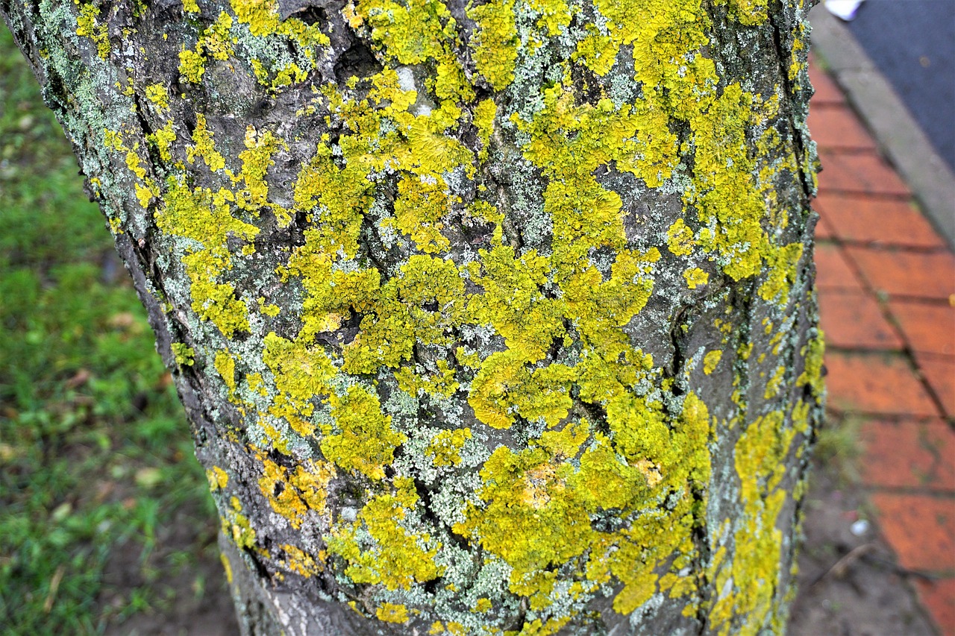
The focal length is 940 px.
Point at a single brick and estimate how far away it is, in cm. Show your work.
Pixel: (876, 220)
Edges: (815, 206), (944, 241)
Size in pixels = √((944 - 815)² + (241 - 206)²) = 134 px
Physical size ≈ 18.5 cm
Distance = focal length × physical size / size in pixels = 940 × 18.5 / 134 = 129.8 cm
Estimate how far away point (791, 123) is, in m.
0.520
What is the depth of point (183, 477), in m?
1.002
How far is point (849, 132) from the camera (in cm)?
145.3
